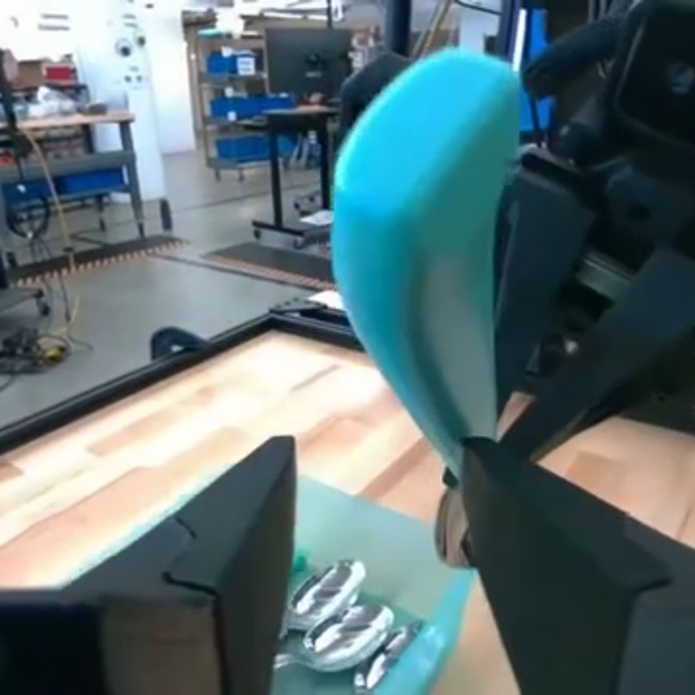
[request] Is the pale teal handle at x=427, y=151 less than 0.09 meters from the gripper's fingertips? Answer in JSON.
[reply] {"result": true}
